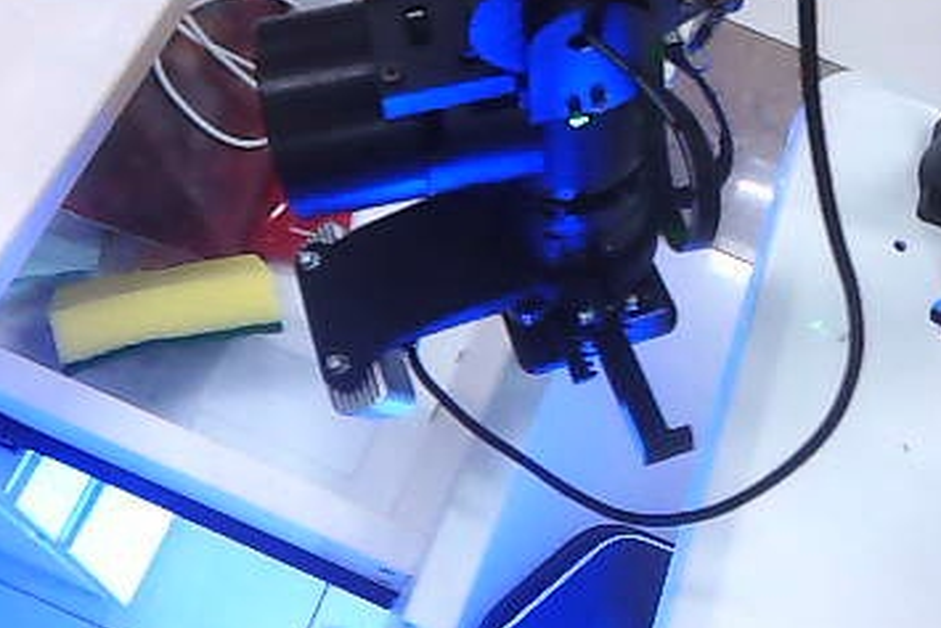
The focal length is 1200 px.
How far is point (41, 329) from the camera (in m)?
0.595
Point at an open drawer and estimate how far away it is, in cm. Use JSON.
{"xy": [141, 213], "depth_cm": 62.7}
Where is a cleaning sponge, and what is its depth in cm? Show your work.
Position in the image: (168, 308)
Edges: (52, 325), (279, 287)
Size in pixels = √((279 - 52)² + (325 - 287)²) = 230 px
Physical size ≈ 10.4 cm
Depth = focal length × physical size / size in pixels = 1200 × 10.4 / 230 = 54.3 cm
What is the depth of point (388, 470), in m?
0.614
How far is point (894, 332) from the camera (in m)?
0.504
